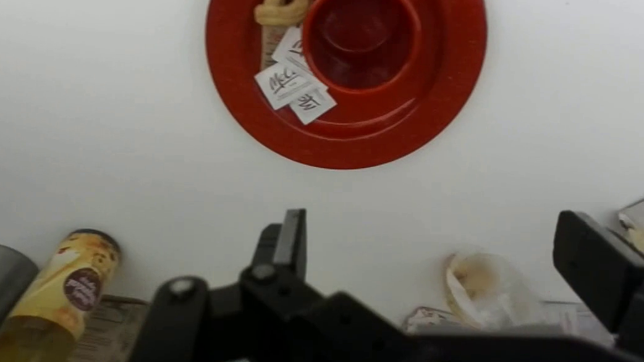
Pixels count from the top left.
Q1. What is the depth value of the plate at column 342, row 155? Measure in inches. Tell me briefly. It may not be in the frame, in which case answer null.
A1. I'd say 19.8 inches.

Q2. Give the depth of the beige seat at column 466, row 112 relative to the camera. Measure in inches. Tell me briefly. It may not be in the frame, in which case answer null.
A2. null

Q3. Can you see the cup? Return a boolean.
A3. True

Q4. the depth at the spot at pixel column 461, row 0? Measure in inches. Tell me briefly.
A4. About 15.2 inches.

